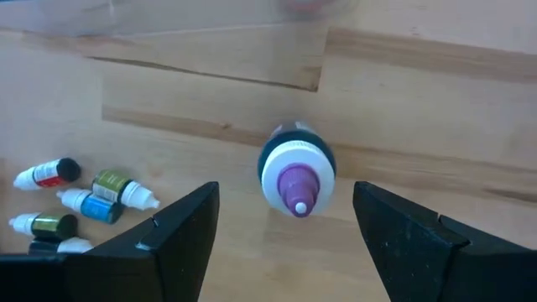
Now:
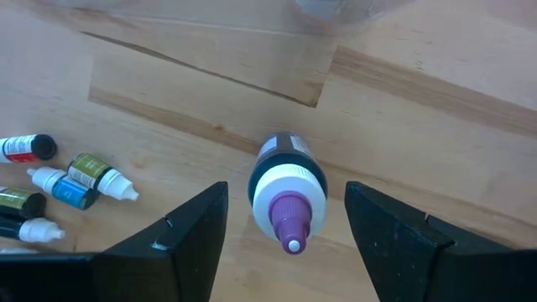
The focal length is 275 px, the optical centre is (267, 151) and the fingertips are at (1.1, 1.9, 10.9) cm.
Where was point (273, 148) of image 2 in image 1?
[277, 133]
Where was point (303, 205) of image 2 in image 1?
[310, 175]
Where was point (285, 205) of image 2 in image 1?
[291, 175]
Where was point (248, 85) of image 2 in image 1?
[247, 80]
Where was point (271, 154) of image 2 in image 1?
[275, 136]
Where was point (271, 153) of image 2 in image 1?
[275, 135]
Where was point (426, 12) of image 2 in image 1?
out of view
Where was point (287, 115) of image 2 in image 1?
[289, 103]
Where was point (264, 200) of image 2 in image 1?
[272, 177]
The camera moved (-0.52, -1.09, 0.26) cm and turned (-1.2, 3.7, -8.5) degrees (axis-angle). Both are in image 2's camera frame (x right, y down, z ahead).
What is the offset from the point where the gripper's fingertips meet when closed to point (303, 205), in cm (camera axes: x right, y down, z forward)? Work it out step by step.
In image 1: (310, 175)
Lens distortion: small
Without the rotation = (310, 175) rotated by (1.2, -3.7, 8.5) degrees = (288, 174)
Shift in y = 174 − 205 = -31 px
Pixels from centre = 174 − 151 = 23 px
Depth = (focal length × move down − pixels from centre × move ahead) / shift = (275 × (-1.09) − 23 × 0.26) / (-31) = (-299.75 − 5.98) / (-31) = -305.73 / (-31) = 9.9 cm
Right of the camera = (x − centre x) × depth / focal length = (303 − 267) × 9.9 / 275 = 1.3 cm
Down from the camera = (y − centre y) × depth / focal length = (205 − 151) × 9.9 / 275 = 1.9 cm
From the fingertips = (right, down, depth) − fingertips = (1.3, 1.9, 9.9) − (1.1, 1.9, 10.9) = (0.2, 0.0, -1.0) cm
Would closing now pinch that exact spot? yes
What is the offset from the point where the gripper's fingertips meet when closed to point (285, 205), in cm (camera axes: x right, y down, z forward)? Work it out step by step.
In image 1: (291, 175)
Lens distortion: small
Without the rotation = (291, 175) rotated by (1.2, -3.7, 8.5) degrees = (270, 171)
Shift in y = 171 − 205 = -34 px
Pixels from centre = 171 − 151 = 20 px
Depth = (focal length × move down − pixels from centre × move ahead) / shift = (275 × (-1.09) − 20 × 0.26) / (-34) = (-299.75 − 5.2) / (-34) = -304.95 / (-34) = 9.0 cm
Right of the camera = (x − centre x) × depth / focal length = (285 − 267) × 9.0 / 275 = 0.6 cm
Down from the camera = (y − centre y) × depth / focal length = (205 − 151) × 9.0 / 275 = 1.8 cm
From the fingertips = (right, down, depth) − fingertips = (0.6, 1.8, 9.0) − (1.1, 1.9, 10.9) = (-0.5, -0.1, -1.9) cm
Would closing now pinch that exact spot? yes
